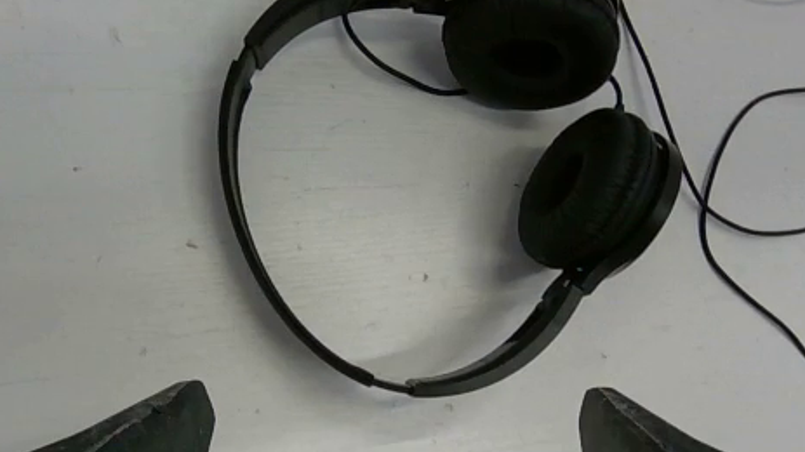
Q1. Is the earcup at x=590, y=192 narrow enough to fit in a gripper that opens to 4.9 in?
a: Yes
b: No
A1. a

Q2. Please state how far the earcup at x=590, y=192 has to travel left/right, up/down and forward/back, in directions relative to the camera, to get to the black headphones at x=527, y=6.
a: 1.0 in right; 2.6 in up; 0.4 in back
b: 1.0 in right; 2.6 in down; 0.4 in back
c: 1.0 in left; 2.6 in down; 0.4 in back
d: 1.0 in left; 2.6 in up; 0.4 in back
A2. d

